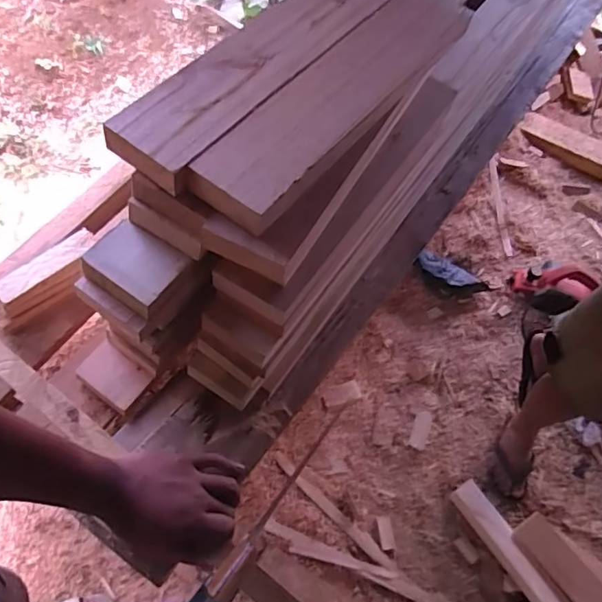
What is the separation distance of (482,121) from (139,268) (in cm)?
78.4

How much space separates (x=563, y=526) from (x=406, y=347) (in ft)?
1.975

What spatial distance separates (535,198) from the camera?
1.839 metres

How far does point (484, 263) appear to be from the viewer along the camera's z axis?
1703 millimetres

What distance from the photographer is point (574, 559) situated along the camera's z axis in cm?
130.6

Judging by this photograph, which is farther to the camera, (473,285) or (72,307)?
(473,285)

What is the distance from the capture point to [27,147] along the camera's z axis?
7.466 ft

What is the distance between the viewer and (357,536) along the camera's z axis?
4.177 ft

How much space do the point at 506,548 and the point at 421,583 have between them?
0.235 m

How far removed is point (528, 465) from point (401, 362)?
1.340 ft

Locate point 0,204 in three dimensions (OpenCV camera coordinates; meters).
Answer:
(-1.245, -0.392, 2.132)

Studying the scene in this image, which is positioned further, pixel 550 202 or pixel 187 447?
pixel 550 202

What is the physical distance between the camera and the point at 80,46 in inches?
98.86

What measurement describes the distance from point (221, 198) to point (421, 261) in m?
1.222

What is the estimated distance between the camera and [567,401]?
1168mm

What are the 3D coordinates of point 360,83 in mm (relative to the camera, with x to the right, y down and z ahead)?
(55, -206, 518)

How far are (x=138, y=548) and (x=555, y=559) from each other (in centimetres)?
117.4

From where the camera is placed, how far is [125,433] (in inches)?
24.24

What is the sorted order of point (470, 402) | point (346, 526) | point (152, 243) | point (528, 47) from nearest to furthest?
point (152, 243) < point (528, 47) < point (346, 526) < point (470, 402)

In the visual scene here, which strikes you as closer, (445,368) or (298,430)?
(298,430)

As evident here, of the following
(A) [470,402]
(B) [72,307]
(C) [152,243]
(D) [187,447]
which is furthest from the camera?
(A) [470,402]

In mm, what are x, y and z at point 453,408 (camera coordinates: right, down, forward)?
(421, 302, 1476)

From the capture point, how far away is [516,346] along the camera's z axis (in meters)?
1.594
